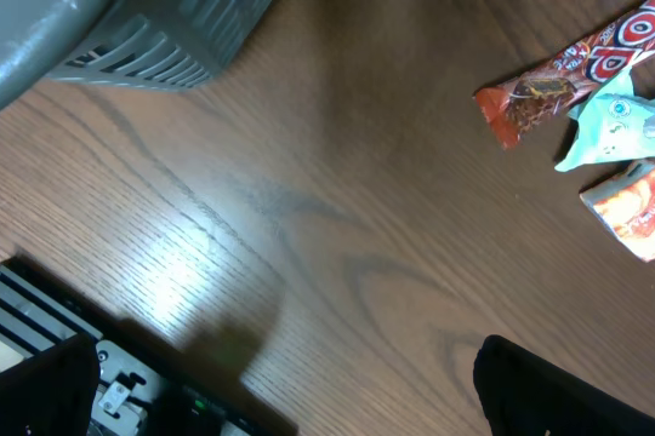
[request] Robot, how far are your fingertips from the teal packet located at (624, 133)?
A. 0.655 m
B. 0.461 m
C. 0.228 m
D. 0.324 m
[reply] D. 0.324 m
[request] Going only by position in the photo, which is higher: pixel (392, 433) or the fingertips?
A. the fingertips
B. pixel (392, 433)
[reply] A. the fingertips
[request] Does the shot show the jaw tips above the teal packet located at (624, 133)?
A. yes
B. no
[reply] B. no
